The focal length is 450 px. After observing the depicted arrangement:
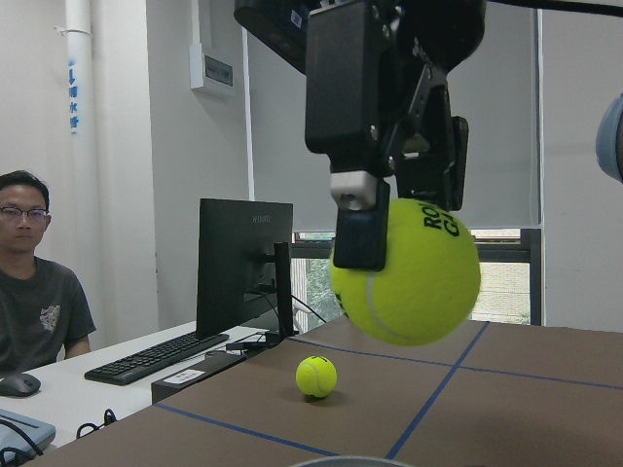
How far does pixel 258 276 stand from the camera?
4.057ft

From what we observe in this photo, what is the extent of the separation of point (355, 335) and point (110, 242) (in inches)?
69.06

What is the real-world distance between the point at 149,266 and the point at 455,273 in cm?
224.6

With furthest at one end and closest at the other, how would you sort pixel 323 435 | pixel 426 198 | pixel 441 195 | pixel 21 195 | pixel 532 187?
pixel 532 187, pixel 21 195, pixel 323 435, pixel 426 198, pixel 441 195

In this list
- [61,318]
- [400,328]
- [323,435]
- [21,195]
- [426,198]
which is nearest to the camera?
[400,328]

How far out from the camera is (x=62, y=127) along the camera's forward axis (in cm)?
245.5

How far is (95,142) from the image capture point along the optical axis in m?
2.399

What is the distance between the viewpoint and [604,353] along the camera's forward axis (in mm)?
928

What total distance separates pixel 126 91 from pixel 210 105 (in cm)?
50.1

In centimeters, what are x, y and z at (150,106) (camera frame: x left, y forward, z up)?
(80.5, 226.0, 64.5)

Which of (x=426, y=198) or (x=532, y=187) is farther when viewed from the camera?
(x=532, y=187)

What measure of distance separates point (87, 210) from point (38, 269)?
86.4 centimetres

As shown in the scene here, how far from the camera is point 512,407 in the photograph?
27.38 inches

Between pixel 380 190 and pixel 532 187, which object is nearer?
pixel 380 190

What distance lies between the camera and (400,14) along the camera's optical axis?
0.227 meters

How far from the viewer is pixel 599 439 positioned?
589 millimetres

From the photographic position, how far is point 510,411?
681mm

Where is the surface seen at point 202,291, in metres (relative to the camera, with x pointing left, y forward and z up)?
(0.239, 0.997, -0.124)

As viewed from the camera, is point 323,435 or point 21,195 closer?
point 323,435

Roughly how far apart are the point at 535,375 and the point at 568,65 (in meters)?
1.852

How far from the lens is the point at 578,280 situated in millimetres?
2129

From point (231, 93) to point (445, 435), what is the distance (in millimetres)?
2531

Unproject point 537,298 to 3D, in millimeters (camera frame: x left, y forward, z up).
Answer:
(-1172, 2338, -326)
